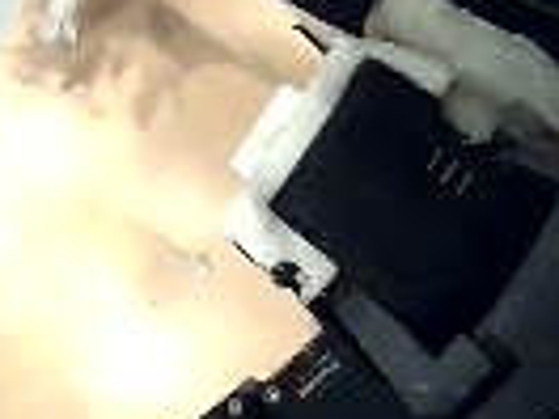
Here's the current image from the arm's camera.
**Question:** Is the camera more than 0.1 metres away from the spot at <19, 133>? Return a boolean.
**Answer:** true

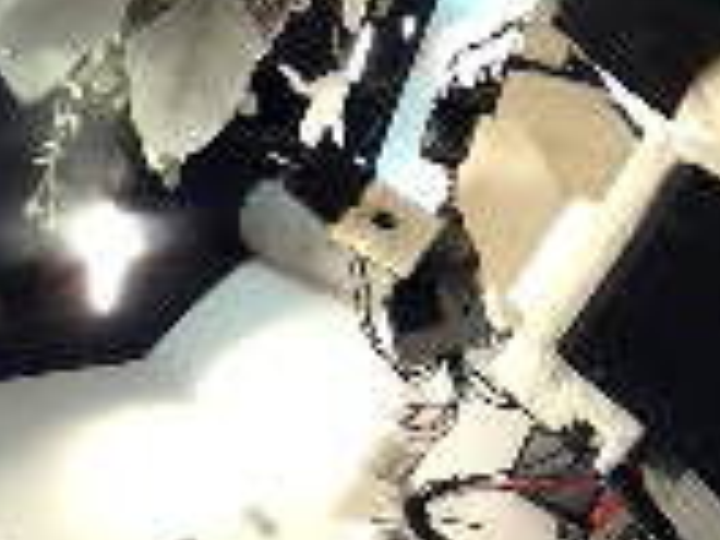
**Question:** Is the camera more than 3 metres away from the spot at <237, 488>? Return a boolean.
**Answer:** false

